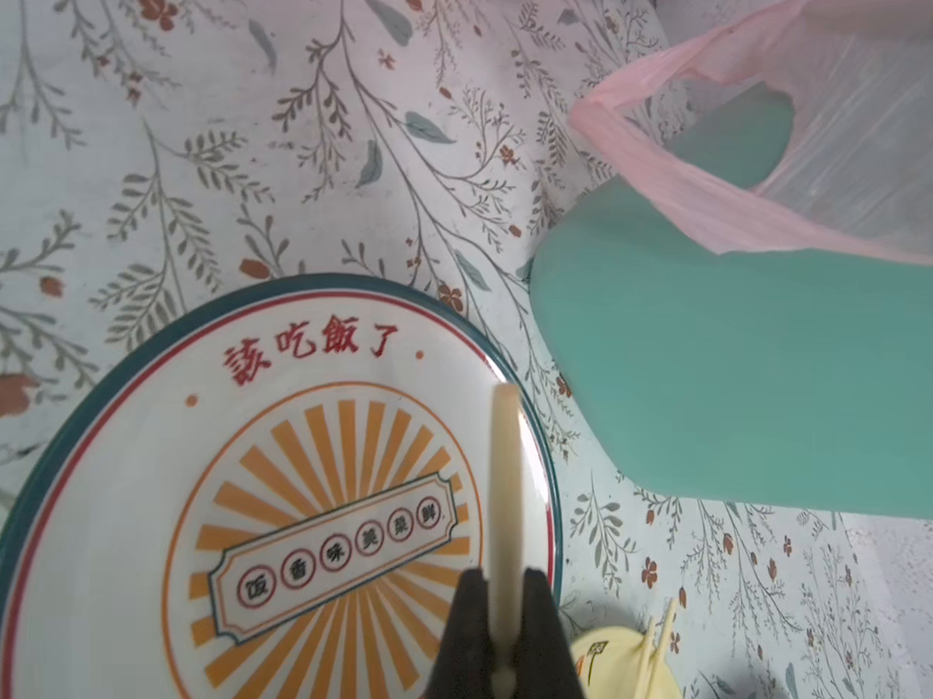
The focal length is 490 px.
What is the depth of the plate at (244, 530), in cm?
16.9
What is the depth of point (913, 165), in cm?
13.7
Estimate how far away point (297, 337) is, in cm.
18.8
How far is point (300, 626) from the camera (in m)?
0.176
